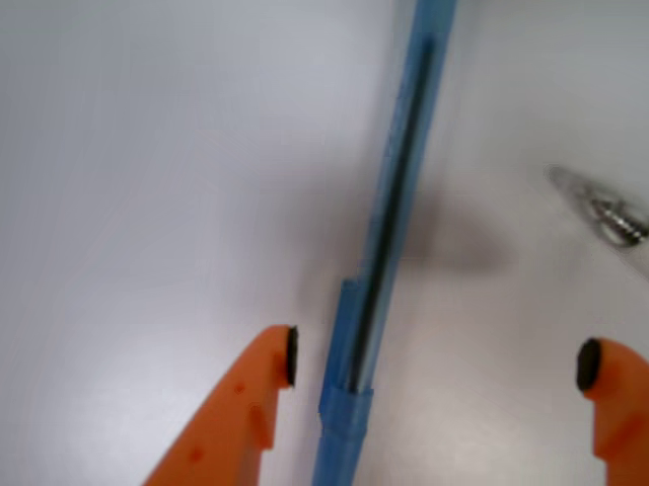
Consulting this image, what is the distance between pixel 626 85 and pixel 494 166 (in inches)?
1.44

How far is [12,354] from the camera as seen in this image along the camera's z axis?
0.07 m

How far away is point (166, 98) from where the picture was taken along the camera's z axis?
0.227 ft

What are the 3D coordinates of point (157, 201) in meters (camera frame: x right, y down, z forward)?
(-0.037, -0.010, 0.072)

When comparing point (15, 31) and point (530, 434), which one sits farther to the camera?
point (530, 434)

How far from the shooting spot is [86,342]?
76 millimetres

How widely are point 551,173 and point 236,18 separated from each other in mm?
75

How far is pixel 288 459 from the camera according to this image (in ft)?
0.27

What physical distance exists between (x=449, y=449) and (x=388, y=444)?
0.60 inches

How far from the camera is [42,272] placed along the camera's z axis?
7.3 cm

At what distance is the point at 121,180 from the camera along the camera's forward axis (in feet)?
0.23

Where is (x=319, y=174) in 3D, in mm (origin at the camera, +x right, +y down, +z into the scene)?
(-3, -16, 74)

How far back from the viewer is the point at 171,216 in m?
0.07

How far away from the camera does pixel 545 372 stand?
0.275ft

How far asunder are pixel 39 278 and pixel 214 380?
1.70 inches

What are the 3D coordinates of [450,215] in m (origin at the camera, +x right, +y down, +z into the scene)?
(0.026, -0.008, 0.077)

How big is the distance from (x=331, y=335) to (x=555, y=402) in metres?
0.06

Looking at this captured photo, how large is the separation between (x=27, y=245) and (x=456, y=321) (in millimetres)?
95

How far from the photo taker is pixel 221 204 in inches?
2.85
